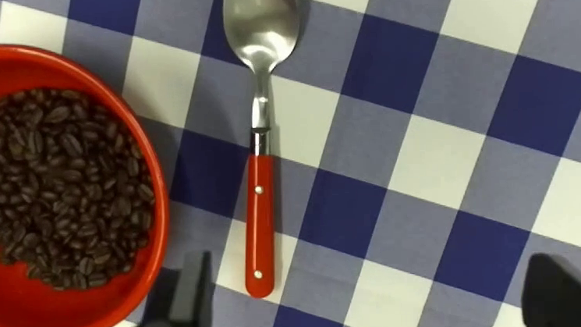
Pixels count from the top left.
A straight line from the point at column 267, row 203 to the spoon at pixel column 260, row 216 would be 8 mm long.
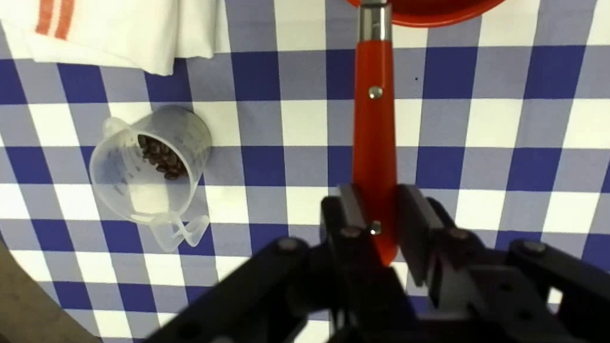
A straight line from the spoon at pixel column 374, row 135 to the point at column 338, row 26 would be 214 mm long.
